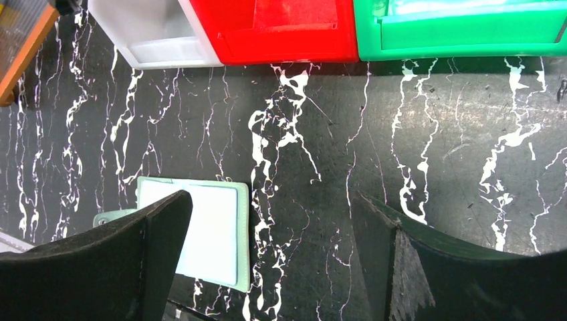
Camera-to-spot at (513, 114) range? ~18.6 centimeters
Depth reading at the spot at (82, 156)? ~40.3 centimeters
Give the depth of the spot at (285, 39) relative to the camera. ~21.3 centimeters
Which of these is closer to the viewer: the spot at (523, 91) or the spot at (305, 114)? the spot at (523, 91)
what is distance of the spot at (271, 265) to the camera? ~26.8 centimeters
